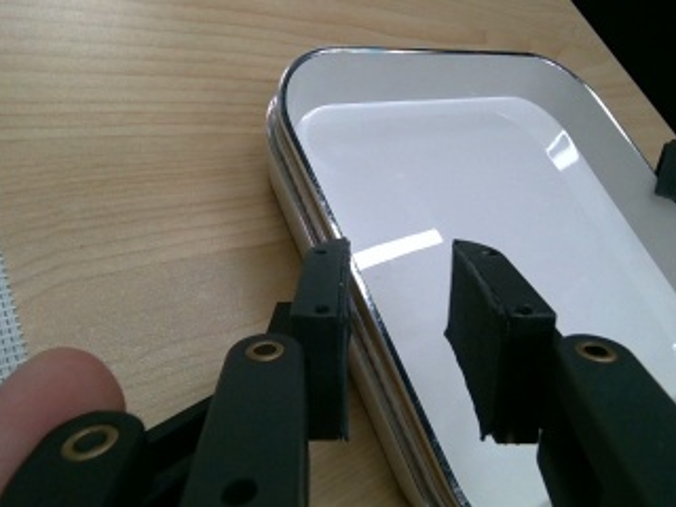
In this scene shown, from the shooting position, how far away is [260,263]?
135 mm

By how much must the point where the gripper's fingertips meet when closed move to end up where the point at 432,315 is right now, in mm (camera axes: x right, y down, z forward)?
(14, 12, 27)

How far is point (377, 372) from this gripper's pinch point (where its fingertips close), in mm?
26

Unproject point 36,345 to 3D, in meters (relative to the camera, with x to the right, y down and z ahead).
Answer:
(-0.064, 0.020, 0.100)

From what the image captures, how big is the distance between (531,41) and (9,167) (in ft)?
1.088

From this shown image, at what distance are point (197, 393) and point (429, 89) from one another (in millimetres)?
142

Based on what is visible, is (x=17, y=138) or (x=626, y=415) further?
(x=17, y=138)

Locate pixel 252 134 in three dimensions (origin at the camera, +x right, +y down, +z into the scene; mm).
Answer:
(-29, -40, 157)

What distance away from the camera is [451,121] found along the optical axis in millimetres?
186

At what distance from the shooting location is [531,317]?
0.216 ft

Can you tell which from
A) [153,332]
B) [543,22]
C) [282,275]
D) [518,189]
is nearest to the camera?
[153,332]

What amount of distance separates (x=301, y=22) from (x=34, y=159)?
12.8 centimetres

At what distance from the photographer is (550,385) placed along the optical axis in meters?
0.065

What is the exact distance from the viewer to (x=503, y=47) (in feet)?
0.964

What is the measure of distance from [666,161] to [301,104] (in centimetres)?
14.7

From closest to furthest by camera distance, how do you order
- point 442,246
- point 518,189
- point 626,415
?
1. point 626,415
2. point 442,246
3. point 518,189

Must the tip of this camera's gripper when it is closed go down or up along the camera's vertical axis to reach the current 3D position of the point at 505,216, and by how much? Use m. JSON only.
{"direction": "up", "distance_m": 0.022}

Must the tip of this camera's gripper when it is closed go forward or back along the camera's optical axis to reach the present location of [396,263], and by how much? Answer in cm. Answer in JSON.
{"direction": "forward", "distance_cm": 3.1}

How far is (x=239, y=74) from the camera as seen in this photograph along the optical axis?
168 millimetres

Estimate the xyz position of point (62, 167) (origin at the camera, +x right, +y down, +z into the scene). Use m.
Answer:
(-0.071, -0.022, 0.121)

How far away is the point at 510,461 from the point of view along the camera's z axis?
12.3 centimetres

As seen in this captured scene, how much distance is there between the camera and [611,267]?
0.177 m

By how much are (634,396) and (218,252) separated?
4.15 inches

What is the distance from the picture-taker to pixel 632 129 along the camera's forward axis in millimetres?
337

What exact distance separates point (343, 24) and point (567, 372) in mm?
203

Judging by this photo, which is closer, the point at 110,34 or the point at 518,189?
the point at 110,34

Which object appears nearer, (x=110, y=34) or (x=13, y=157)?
(x=13, y=157)
